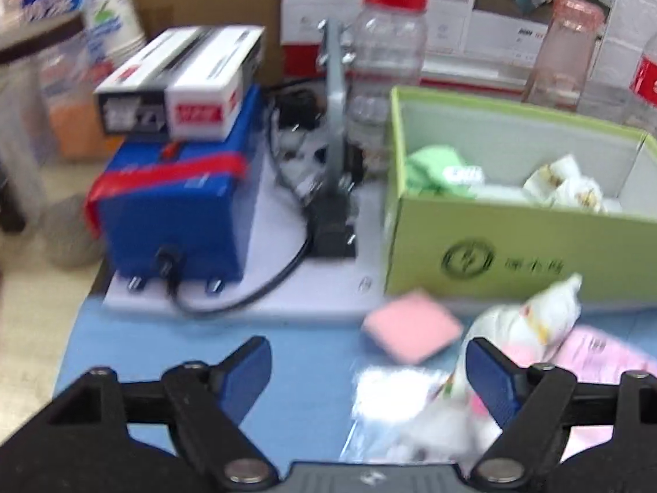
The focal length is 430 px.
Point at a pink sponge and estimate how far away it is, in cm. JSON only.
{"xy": [413, 326], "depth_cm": 27.1}
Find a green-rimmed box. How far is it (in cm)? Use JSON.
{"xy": [448, 245], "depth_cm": 26.9}
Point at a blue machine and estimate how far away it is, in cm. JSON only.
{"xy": [200, 219], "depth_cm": 25.2}
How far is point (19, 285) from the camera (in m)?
0.279
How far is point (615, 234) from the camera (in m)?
0.267
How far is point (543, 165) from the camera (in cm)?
40.3
